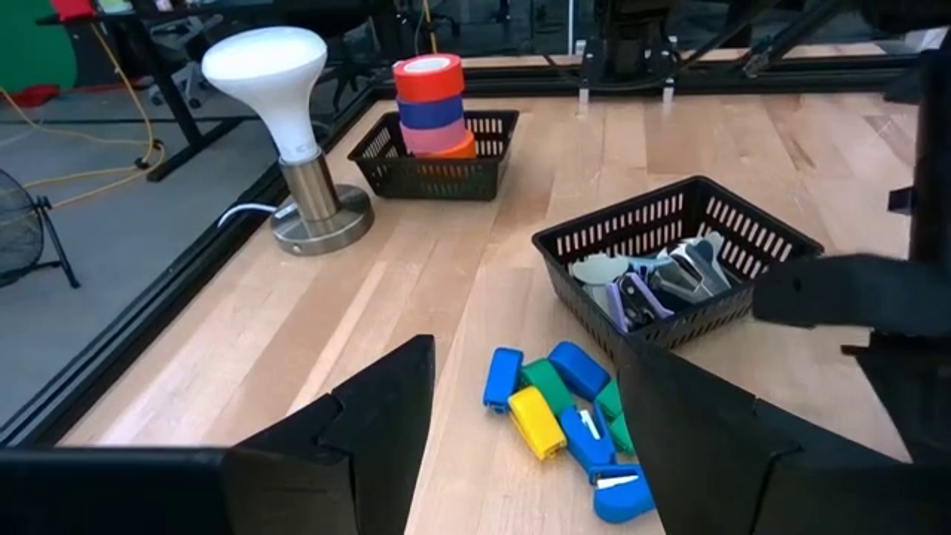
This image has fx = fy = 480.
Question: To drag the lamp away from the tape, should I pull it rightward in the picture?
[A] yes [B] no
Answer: [B] no

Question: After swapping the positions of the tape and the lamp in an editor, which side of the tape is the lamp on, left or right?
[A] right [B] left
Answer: [A] right

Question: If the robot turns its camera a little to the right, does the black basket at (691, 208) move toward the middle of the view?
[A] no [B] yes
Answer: [B] yes

